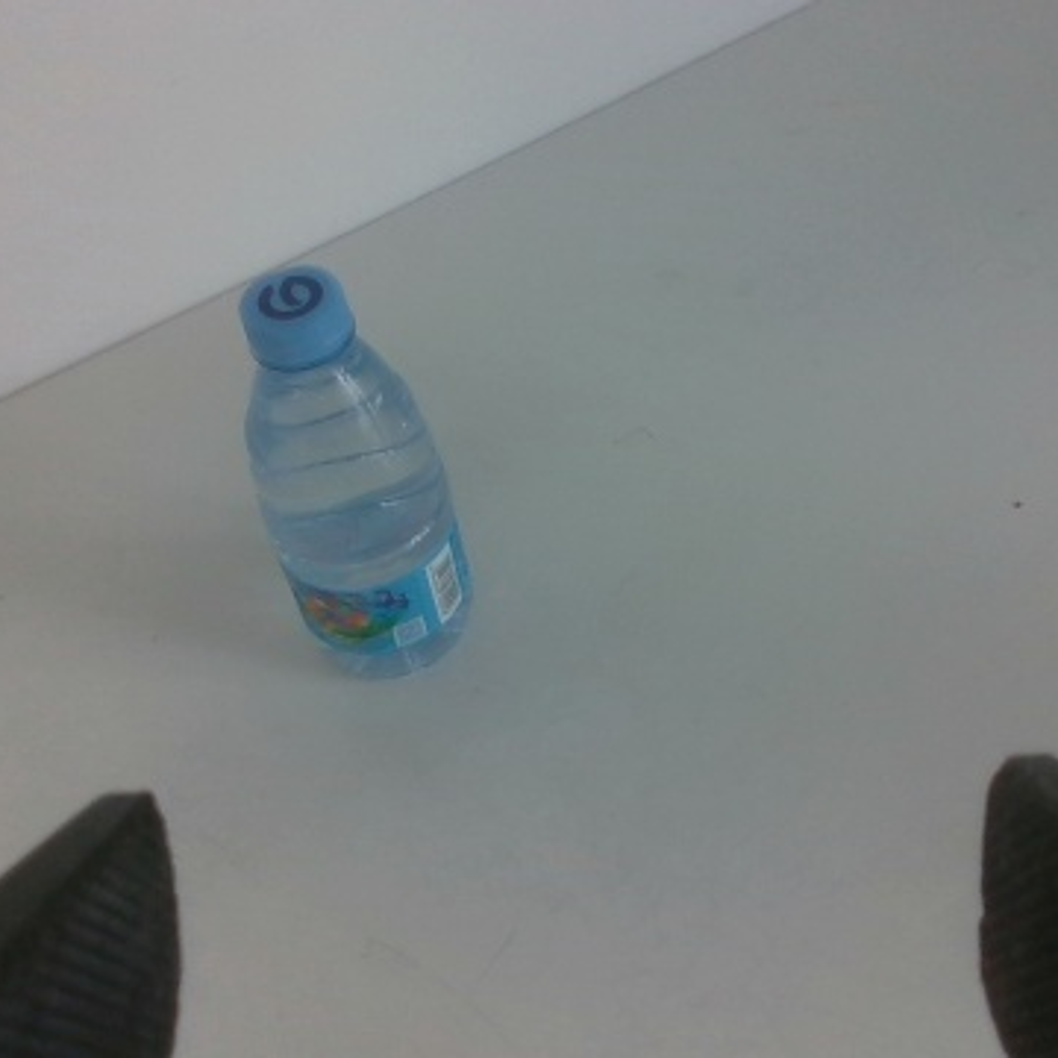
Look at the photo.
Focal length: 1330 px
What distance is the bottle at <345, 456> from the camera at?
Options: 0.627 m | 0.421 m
0.421 m
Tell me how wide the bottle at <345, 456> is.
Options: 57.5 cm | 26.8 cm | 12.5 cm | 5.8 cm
5.8 cm
